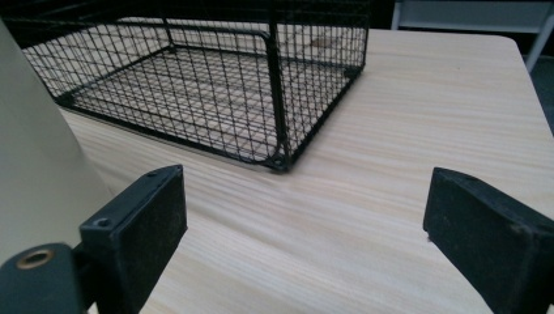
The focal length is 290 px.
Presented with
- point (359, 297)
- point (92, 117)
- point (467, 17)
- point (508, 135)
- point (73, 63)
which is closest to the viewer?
point (359, 297)

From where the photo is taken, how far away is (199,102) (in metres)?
0.32

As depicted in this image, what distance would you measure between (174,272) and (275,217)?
6.7cm

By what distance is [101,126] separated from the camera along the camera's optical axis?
301mm

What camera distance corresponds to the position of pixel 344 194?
0.20m

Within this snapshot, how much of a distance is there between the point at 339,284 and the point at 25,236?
16.4 cm

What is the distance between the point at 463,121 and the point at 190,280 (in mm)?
254

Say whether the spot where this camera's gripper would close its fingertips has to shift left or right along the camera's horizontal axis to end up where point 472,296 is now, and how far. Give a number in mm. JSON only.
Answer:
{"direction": "right", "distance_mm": 87}

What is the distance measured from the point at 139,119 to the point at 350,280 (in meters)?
0.26

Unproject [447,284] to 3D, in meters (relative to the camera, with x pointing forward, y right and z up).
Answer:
(0.143, 0.087, -0.065)

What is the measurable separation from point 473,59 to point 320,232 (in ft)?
1.05

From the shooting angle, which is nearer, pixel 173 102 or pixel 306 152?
pixel 306 152

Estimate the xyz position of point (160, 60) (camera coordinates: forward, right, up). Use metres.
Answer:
(0.442, -0.182, 0.150)

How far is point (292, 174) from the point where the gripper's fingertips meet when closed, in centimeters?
10.4

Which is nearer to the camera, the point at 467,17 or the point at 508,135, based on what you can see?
the point at 508,135

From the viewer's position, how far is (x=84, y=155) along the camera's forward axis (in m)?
0.17

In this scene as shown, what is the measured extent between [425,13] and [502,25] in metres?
0.40

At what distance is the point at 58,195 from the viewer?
5.94 inches

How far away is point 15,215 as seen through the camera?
0.454ft

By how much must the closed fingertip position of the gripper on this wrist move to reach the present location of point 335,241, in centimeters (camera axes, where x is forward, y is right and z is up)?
(5.5, 2.6, -4.3)

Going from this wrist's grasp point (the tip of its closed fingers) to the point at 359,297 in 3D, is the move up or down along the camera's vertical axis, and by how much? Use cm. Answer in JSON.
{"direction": "down", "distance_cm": 6.4}

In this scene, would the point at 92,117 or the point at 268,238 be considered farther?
the point at 92,117

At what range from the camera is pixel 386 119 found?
26.2 centimetres

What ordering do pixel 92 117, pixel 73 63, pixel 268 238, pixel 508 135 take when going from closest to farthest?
pixel 268 238, pixel 508 135, pixel 92 117, pixel 73 63

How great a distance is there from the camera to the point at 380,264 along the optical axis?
15.4 centimetres

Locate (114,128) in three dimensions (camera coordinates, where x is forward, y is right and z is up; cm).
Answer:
(29.5, -16.9, 2.9)

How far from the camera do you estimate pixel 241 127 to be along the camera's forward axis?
268 mm
